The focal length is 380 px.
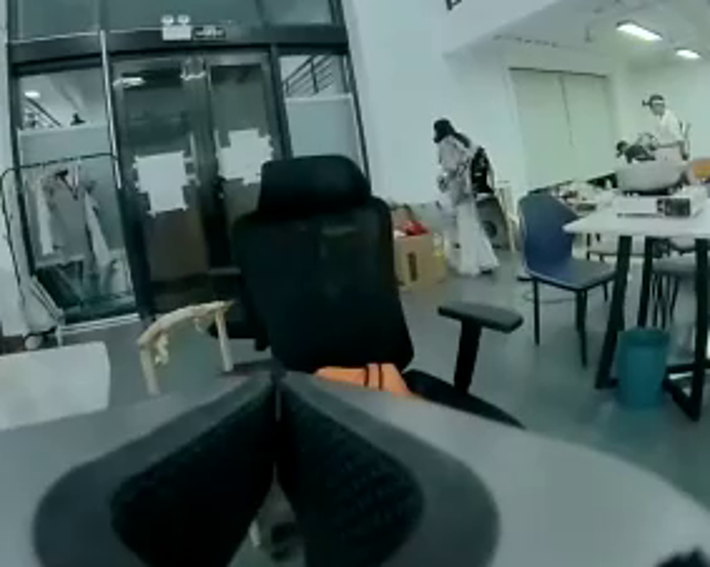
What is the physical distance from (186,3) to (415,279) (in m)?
3.46

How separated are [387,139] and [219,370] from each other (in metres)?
2.77

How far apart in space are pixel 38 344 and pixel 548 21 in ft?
18.68

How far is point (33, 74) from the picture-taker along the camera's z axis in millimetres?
2251

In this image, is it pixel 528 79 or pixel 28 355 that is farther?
pixel 528 79

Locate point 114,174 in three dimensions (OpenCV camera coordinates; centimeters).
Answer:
(-210.3, -89.0, 278.5)

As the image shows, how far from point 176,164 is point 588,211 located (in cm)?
507.0

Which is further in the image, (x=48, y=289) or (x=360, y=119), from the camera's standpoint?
(x=360, y=119)

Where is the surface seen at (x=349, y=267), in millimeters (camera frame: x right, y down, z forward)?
(-14, -47, 1125)

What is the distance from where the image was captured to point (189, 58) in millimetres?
2877

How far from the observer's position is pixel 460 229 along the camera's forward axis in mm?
3600

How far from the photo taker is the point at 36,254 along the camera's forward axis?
8.570 feet

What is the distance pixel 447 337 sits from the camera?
244.9 cm

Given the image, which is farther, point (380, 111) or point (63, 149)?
point (380, 111)

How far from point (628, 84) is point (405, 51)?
5.23 metres

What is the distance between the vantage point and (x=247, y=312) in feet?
5.37

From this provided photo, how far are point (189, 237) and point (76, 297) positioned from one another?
1.22 metres

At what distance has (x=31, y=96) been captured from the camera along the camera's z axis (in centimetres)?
230.2

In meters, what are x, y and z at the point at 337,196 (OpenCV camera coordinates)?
(-0.048, -0.251, 1.089)

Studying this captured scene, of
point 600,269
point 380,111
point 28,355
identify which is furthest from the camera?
point 380,111

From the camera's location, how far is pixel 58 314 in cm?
253.3

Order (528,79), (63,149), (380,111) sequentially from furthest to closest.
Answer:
(528,79), (380,111), (63,149)

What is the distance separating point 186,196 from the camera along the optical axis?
318.8 centimetres
